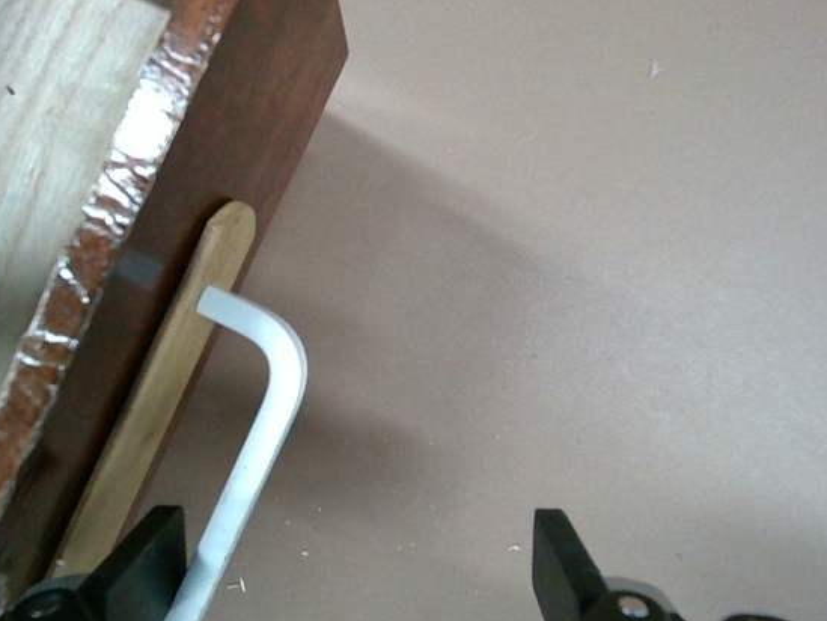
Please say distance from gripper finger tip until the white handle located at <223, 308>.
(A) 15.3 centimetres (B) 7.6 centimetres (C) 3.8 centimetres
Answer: B
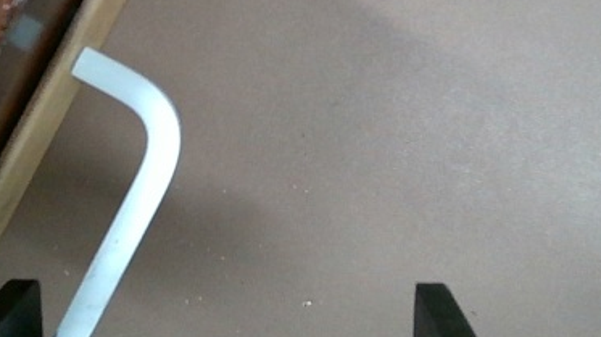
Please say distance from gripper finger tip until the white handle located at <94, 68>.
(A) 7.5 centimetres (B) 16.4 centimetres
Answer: A
